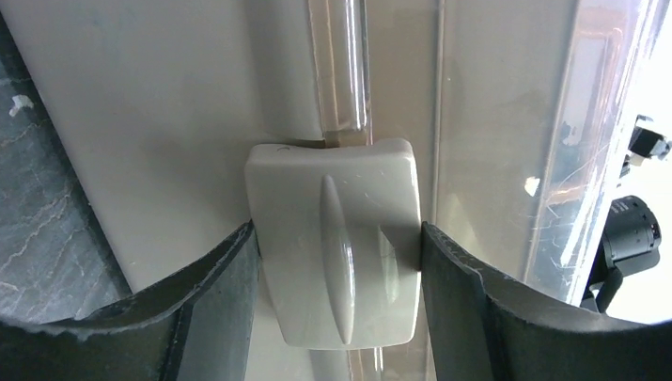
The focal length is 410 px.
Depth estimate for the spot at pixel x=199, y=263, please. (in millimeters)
Seen from the camera, the spot at pixel x=199, y=263 lies at a depth of 103 mm.
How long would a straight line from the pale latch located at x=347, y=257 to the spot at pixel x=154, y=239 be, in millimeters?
As the crow flies, the pale latch located at x=347, y=257 to the spot at pixel x=154, y=239 is 86 mm.
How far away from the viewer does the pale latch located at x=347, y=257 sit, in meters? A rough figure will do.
The distance between the lens and the pale latch located at x=347, y=257 is 0.14 m.
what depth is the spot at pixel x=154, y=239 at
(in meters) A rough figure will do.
The spot at pixel x=154, y=239 sits 0.17 m from the camera.
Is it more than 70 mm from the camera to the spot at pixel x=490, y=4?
yes
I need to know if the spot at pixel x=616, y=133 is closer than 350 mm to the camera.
yes
